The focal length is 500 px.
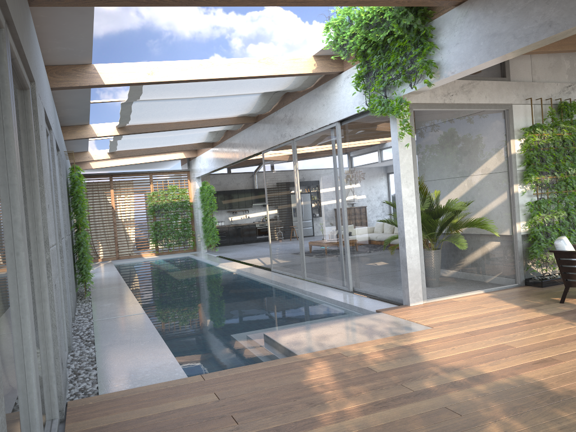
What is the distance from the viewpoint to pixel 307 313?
6953mm

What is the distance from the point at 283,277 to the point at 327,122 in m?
3.52

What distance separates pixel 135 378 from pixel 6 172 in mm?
2666

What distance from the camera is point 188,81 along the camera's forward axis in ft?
22.4

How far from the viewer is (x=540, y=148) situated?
721 cm

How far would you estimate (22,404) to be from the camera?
227cm

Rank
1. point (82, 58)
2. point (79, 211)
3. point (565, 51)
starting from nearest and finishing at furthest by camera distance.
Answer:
point (82, 58), point (565, 51), point (79, 211)

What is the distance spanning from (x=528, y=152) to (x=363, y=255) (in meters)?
2.80

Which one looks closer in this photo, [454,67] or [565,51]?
[454,67]

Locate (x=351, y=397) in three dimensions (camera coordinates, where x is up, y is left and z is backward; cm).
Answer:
(-132, -46, -362)

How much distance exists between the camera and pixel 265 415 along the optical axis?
3.44 metres

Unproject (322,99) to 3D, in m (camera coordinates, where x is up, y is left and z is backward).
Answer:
(1.95, -0.57, -8.36)

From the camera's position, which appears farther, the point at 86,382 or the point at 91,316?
the point at 91,316

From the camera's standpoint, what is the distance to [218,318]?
7109 mm

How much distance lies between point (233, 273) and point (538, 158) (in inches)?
283

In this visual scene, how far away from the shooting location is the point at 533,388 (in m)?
3.53

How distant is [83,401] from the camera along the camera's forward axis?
3963mm

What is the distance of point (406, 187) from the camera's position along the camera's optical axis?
21.4 ft

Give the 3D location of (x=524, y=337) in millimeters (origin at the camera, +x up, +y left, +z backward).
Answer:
(-1161, -2256, -4757)

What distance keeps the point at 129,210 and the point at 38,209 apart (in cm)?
1516

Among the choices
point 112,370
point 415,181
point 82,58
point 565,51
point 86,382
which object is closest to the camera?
point 86,382

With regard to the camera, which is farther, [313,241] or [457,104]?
[313,241]

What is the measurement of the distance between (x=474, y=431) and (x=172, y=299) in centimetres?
678
